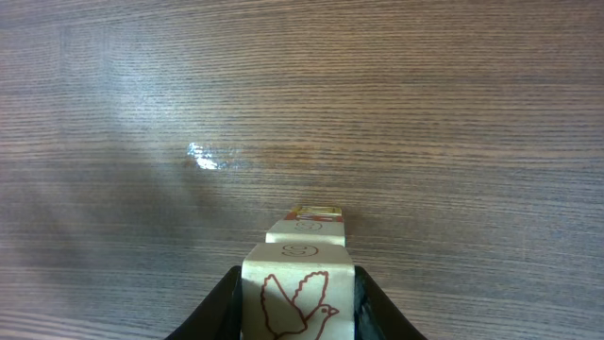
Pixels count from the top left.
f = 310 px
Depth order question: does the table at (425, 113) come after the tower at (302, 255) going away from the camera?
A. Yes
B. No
A
